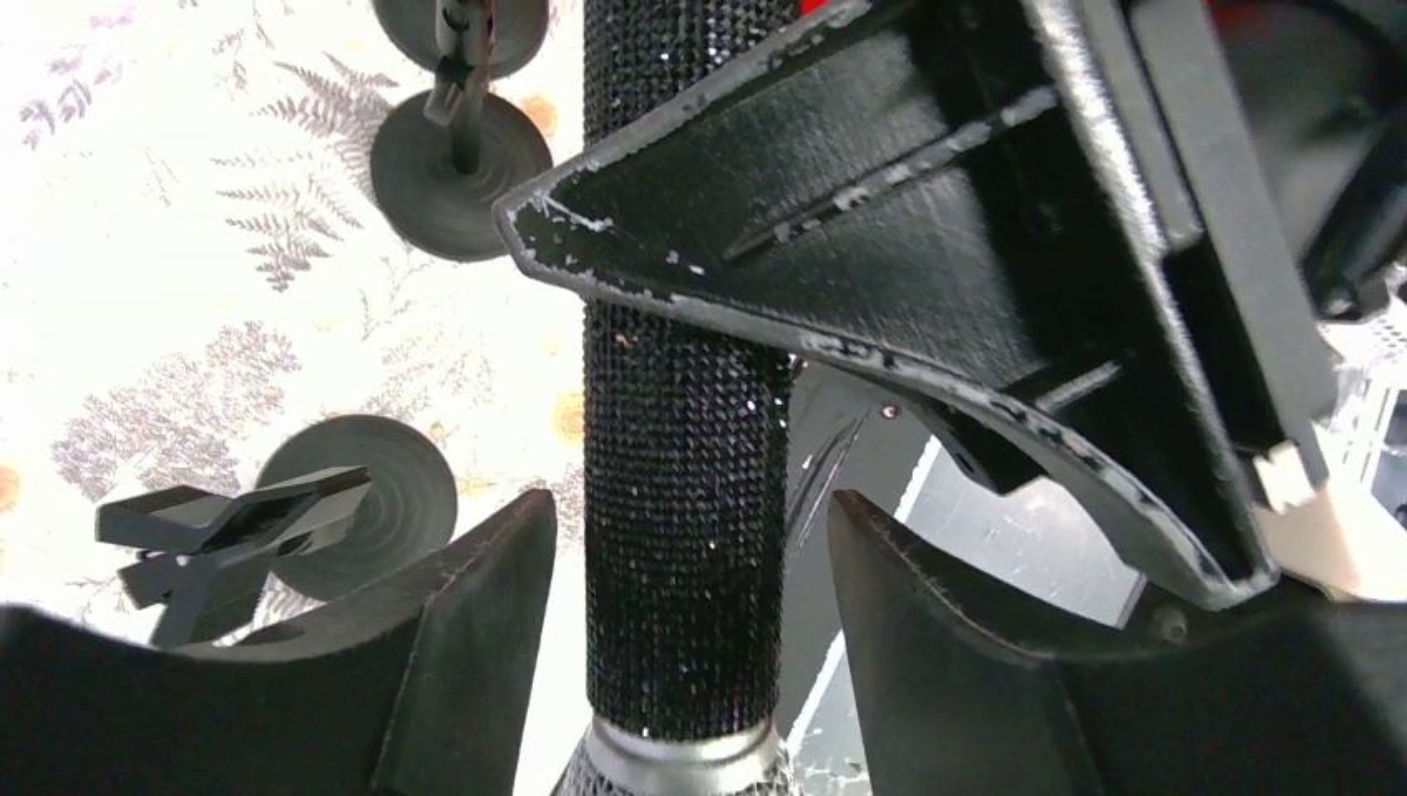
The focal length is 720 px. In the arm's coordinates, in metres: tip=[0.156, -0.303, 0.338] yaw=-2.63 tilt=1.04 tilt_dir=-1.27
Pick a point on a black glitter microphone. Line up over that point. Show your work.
Black glitter microphone: pixel (681, 448)
Spot straight below the gripper: (696, 495)
Offset right in the image ≈ -0.013 m
Offset up in the image ≈ 0.007 m
Image right, in the arm's axes = (cos(yaw), sin(yaw)) = (cos(-2.63), sin(-2.63)) = (-0.872, -0.490)
Image up, in the arm's axes = (-sin(yaw), cos(yaw)) = (0.490, -0.872)
Move = offset right × image right + offset up × image up = -0.013 × (-0.872, -0.490) + 0.007 × (0.490, -0.872) = (0.015, 0.000) m
New position = tip + move = (0.156, -0.303) + (0.015, 0.000) = (0.171, -0.303) m
Length of the move = √(0.015² + 0.000²) = 0.015 m
Lined up already (within 0.02 m)? 0.015 < 0.02, so yes
